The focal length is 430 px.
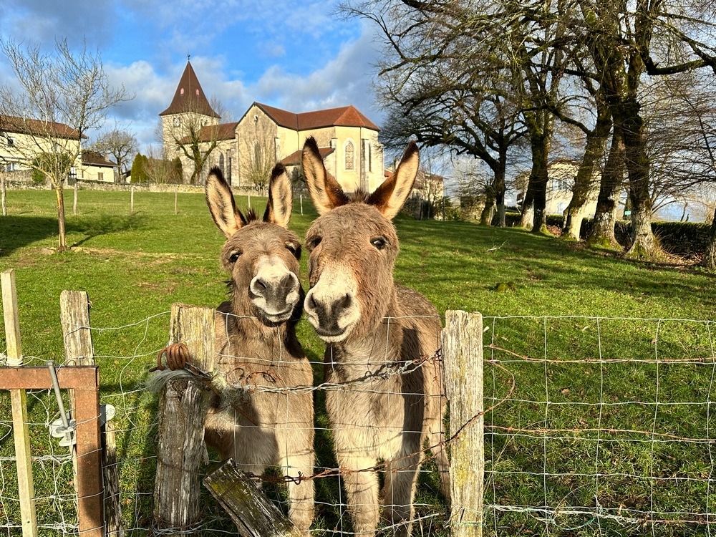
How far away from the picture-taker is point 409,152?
3.07 metres

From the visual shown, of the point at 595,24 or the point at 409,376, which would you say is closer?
the point at 409,376

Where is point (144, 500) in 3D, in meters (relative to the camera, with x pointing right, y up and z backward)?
(-1.80, -1.96, -3.62)

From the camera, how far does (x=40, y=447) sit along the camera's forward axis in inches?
174

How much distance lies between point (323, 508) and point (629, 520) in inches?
92.2

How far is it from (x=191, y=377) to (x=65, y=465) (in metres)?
3.23

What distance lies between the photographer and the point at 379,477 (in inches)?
161

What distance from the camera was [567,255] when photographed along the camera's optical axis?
1616 cm

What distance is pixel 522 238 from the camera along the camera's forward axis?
73.2 ft

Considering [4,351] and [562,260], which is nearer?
[4,351]

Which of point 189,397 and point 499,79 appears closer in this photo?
point 189,397

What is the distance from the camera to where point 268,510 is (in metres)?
1.94

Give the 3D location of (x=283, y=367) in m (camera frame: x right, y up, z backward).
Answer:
(-0.56, -0.75, -3.23)

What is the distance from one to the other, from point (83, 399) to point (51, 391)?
4040 mm

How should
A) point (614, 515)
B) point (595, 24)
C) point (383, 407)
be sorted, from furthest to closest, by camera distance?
point (595, 24)
point (614, 515)
point (383, 407)

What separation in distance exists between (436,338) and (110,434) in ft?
8.50

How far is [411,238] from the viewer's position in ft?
67.9

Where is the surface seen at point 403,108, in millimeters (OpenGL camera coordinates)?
(3262, 11482, -30781)

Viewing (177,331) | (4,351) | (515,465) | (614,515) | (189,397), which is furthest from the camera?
(4,351)

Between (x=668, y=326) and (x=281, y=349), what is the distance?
25.6 ft

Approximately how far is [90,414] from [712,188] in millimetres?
15456

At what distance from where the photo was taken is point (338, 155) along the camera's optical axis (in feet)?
207

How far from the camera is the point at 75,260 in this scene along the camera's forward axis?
13.7 meters
